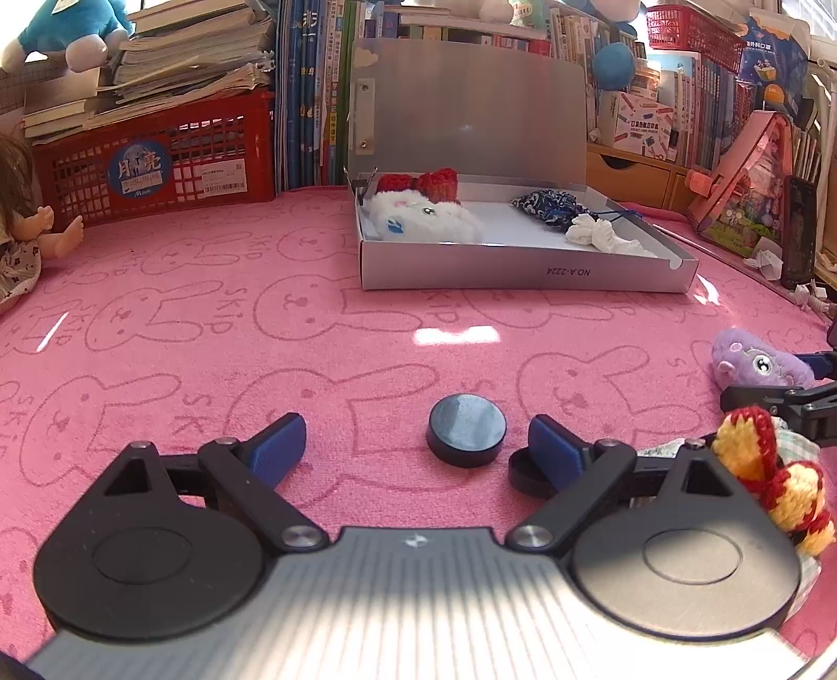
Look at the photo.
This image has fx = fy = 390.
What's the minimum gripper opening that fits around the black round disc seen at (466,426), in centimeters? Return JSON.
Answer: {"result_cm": 3.1}
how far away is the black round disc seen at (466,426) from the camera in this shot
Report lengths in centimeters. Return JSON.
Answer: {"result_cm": 15.6}
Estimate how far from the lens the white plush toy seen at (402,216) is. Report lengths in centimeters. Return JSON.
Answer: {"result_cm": 27.9}
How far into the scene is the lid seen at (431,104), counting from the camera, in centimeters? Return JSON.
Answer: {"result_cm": 42.3}
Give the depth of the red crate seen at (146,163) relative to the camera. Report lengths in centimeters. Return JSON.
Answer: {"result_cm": 37.9}
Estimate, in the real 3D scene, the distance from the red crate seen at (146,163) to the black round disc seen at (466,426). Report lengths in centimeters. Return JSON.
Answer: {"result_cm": 49.6}
